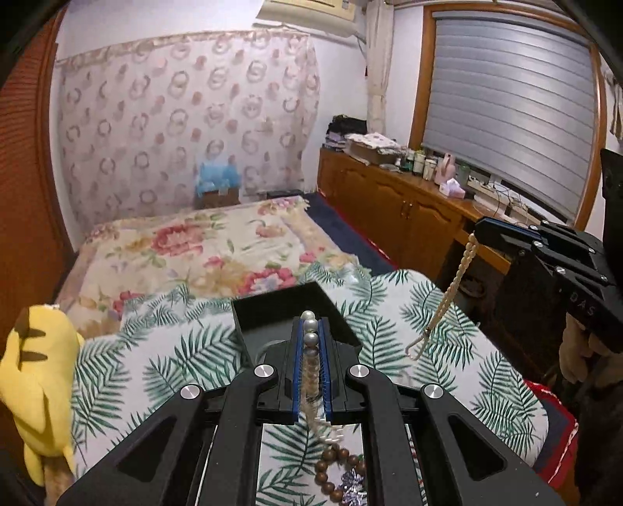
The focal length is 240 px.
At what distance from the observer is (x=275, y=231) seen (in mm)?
1165

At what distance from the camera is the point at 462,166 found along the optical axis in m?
1.305

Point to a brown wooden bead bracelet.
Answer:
[331, 471]

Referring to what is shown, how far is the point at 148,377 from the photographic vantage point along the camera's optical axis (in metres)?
0.240

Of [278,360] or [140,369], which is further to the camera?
[140,369]

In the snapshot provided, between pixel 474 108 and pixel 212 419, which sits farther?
pixel 474 108

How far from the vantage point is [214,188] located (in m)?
1.758

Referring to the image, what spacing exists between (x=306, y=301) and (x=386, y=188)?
1.460 meters

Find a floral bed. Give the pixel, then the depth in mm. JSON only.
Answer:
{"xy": [203, 249], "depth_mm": 978}

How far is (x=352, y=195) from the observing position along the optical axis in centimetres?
192.0

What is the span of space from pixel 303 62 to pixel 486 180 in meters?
1.792

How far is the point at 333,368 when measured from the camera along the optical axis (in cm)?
8.3

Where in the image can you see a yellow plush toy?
(35,389)

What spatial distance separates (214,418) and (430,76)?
7.447 ft

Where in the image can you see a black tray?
[288,311]

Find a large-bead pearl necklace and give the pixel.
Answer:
(310, 339)

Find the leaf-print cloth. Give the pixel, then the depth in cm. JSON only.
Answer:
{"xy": [164, 350], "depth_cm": 27.8}

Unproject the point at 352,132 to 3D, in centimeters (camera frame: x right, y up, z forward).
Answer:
(37.3, 118.4, 189.2)

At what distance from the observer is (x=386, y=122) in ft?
6.084

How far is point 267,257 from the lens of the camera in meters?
0.972

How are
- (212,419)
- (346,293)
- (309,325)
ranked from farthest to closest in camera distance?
(346,293), (309,325), (212,419)

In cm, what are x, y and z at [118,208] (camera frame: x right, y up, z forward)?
(-163.3, 48.0, 149.6)

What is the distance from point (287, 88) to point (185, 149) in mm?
998
